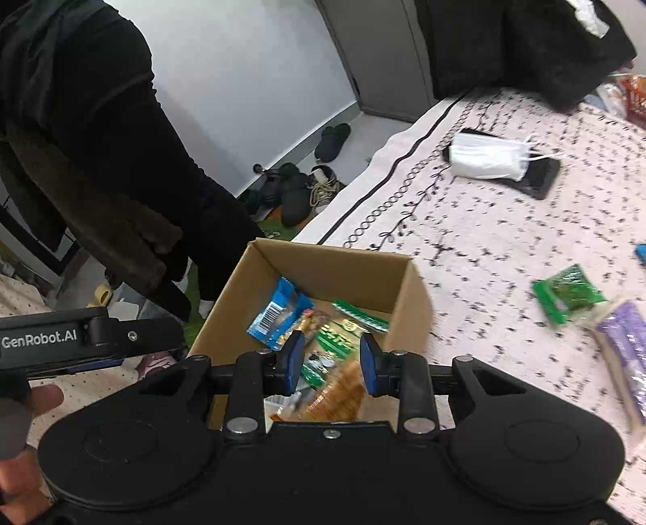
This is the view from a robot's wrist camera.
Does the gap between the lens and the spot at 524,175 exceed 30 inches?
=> No.
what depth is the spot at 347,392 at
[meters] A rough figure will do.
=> 0.21 meters.
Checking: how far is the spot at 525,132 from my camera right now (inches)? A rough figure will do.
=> 13 inches.
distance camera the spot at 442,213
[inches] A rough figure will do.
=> 13 inches.
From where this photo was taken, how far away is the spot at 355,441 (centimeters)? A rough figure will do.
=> 5 centimeters.
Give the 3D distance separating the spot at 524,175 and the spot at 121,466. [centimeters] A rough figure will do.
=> 40 centimeters.
